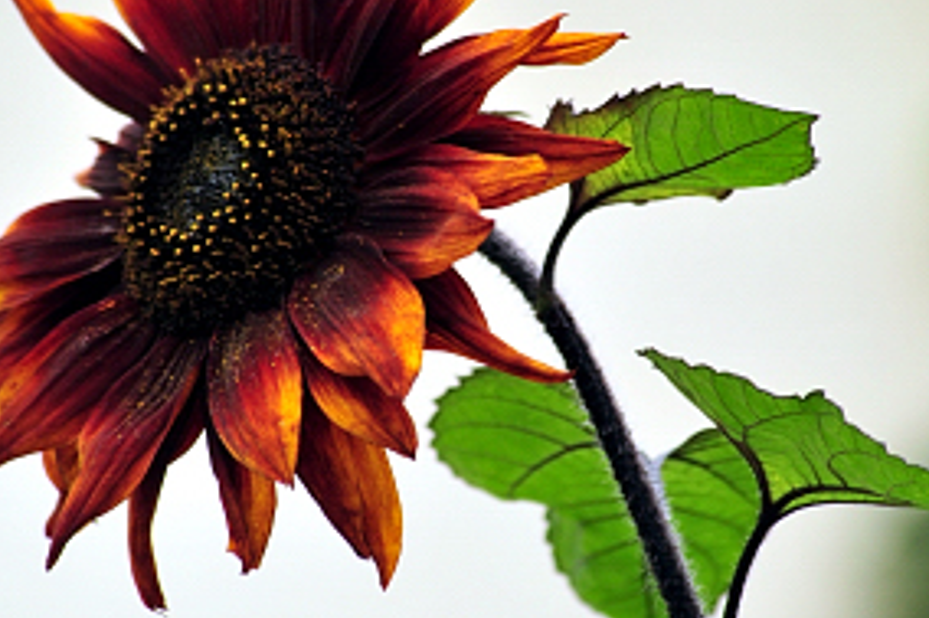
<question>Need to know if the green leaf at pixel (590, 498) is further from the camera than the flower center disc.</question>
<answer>yes</answer>
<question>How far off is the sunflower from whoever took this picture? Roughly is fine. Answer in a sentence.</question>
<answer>Looking through the camera, the sunflower is about 45 cm away.</answer>
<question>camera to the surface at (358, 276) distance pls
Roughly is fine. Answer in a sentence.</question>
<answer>Looking through the camera, the surface at (358, 276) is about 43 cm away.</answer>
